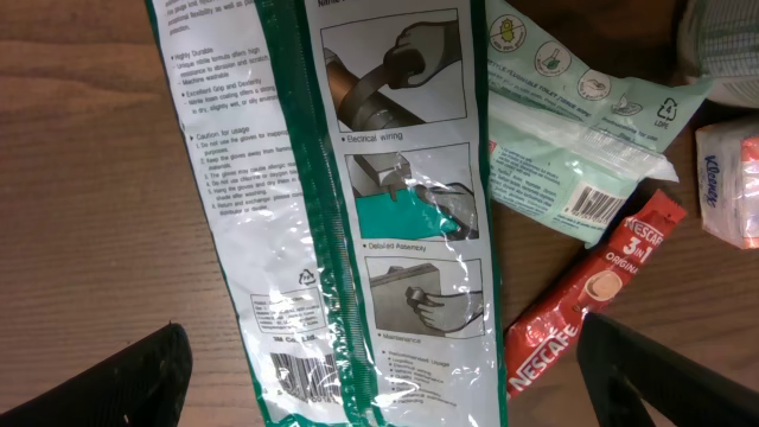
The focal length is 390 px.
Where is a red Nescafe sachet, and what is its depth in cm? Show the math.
Location: (593, 301)
Opposite edges: (567, 272), (599, 307)
Size in pixels = √((599 - 567)² + (307 - 272)²) = 47 px
Actual size ≈ 2.3 cm
Depth = focal length × actual size / size in pixels = 390 × 2.3 / 47 = 19.1 cm
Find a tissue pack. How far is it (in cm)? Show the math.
Location: (729, 172)
Opposite edges: (726, 122), (726, 241)
Size in pixels = 241 - 122 = 119 px
Actual size ≈ 5.3 cm
Depth = focal length × actual size / size in pixels = 390 × 5.3 / 119 = 17.4 cm
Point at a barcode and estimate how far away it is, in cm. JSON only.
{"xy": [306, 378], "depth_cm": 20.2}
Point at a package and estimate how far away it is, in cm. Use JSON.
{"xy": [344, 203], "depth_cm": 16.6}
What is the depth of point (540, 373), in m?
0.202
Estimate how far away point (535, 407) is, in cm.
22.5
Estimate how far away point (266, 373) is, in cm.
20.8
